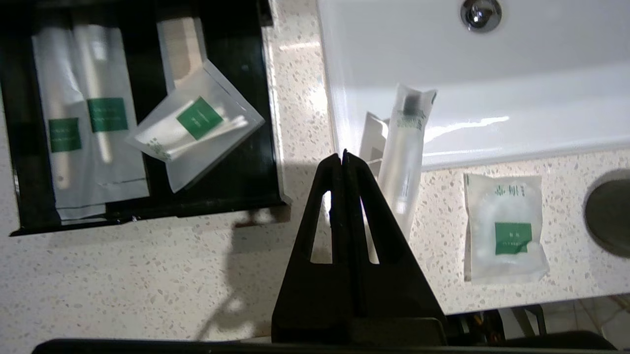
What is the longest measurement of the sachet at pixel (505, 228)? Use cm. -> 9.0 centimetres
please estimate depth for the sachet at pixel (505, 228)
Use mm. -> 264 millimetres
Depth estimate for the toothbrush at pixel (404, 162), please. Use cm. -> 27.6 centimetres
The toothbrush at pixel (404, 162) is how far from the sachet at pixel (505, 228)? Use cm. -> 9.9 centimetres
